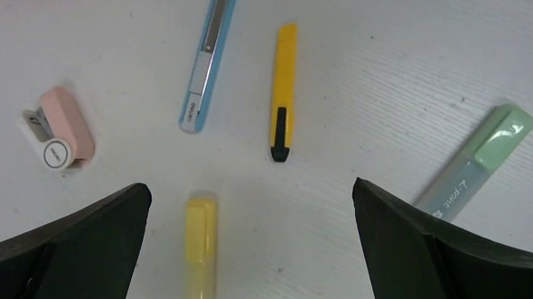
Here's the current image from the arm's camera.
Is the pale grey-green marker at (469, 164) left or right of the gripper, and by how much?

right: 5.7 inches

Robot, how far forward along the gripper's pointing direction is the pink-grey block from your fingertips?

approx. 4.1 inches

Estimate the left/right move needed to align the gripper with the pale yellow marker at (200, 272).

left: 1.6 inches

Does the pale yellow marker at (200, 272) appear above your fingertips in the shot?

no

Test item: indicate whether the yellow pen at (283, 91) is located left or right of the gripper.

right

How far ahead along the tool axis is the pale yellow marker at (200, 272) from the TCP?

approx. 0.6 inches

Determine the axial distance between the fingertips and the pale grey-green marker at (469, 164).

approx. 2.3 inches

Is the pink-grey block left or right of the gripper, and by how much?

left: 6.0 inches

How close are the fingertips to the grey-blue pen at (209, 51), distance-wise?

approx. 6.1 inches

